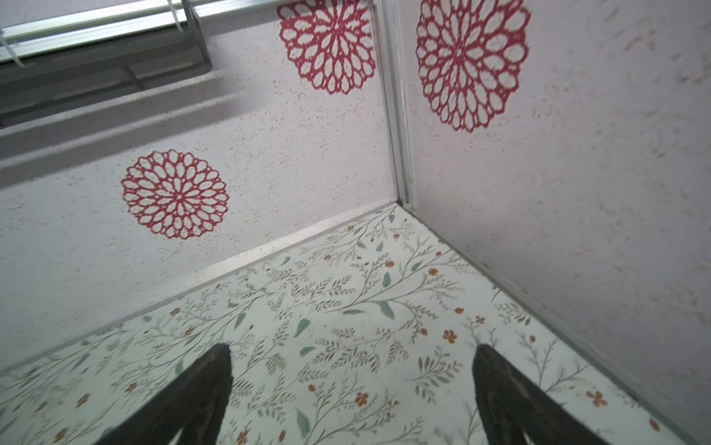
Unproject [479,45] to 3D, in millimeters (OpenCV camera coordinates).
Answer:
(162, -204, 317)

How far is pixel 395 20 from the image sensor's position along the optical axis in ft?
1.453

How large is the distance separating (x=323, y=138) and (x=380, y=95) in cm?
14.9

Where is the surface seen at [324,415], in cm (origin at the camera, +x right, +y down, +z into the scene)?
(-3.2, 20.8, 27.7)

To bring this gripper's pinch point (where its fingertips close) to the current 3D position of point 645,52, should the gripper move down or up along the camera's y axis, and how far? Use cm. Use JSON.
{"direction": "up", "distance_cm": 16.7}

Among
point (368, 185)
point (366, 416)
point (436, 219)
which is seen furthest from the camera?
point (368, 185)

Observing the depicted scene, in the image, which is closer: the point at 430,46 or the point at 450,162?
the point at 430,46

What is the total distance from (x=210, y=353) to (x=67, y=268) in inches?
23.98

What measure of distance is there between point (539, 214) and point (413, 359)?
23.6 cm

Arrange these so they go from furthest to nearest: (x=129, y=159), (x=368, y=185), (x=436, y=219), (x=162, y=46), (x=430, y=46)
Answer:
1. (x=368, y=185)
2. (x=436, y=219)
3. (x=129, y=159)
4. (x=430, y=46)
5. (x=162, y=46)

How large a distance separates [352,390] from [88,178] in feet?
1.734

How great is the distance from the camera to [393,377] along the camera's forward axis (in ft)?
0.957

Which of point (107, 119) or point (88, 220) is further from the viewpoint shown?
point (88, 220)

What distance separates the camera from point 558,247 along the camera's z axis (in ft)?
1.014

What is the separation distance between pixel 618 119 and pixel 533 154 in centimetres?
8.5

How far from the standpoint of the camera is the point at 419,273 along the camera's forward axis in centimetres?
40.8

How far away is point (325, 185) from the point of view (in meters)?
0.575

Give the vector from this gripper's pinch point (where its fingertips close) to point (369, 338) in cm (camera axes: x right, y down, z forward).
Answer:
(2.3, 10.5, 24.3)

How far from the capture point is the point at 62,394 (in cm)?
37.9

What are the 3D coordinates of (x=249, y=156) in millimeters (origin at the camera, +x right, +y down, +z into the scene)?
(-206, -111, 495)

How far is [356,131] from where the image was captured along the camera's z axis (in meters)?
0.549

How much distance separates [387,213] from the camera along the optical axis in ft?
1.874

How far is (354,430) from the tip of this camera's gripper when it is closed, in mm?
230

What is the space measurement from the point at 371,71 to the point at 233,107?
0.277 m

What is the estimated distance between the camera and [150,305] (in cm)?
50.9

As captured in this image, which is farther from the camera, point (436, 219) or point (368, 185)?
point (368, 185)

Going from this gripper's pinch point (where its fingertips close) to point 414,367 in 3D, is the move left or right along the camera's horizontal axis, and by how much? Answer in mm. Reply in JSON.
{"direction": "right", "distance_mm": 75}
